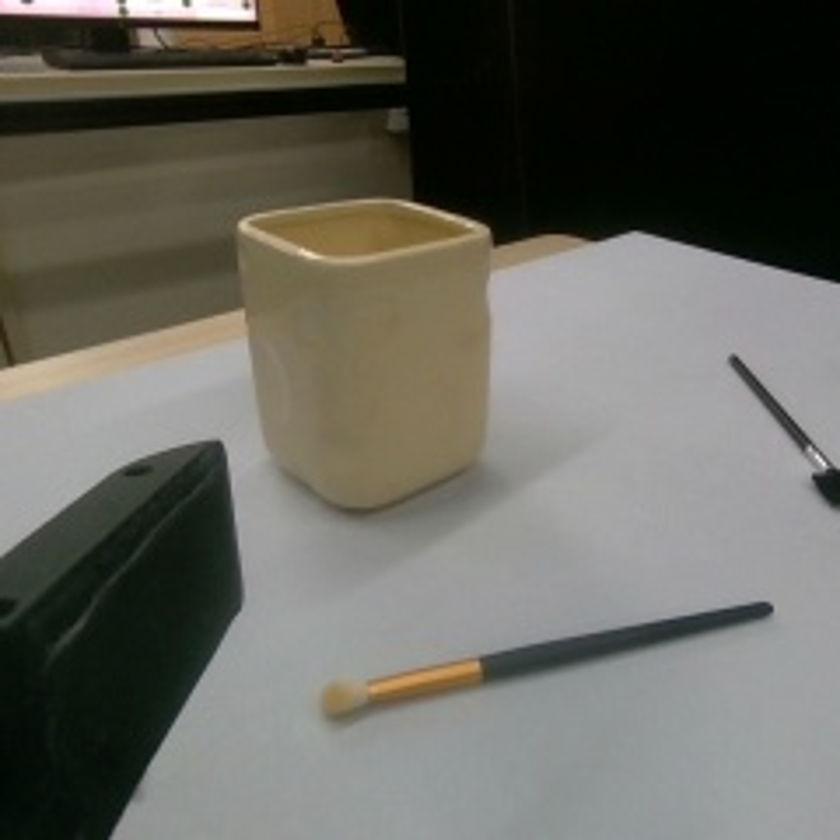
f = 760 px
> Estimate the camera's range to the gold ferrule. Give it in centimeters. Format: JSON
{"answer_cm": 23.3}
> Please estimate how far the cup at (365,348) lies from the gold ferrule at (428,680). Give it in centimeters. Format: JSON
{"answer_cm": 11.7}
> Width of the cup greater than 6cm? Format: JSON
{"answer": true}
